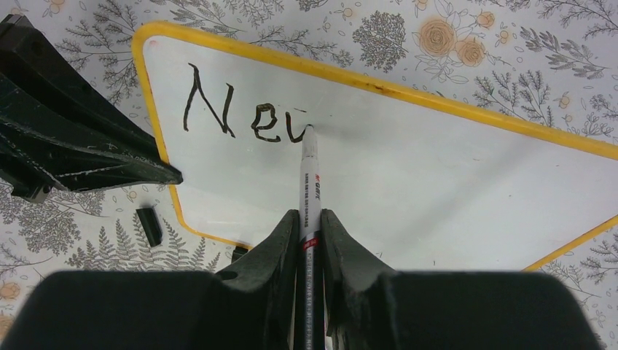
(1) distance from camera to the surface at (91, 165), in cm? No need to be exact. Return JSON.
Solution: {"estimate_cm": 22}
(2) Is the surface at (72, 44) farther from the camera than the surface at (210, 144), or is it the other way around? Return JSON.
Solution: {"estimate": "surface at (72, 44)"}
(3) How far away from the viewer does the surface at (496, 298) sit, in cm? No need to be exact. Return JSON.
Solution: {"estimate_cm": 3}
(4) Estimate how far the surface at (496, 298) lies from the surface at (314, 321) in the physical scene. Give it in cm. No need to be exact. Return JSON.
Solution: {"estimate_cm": 8}
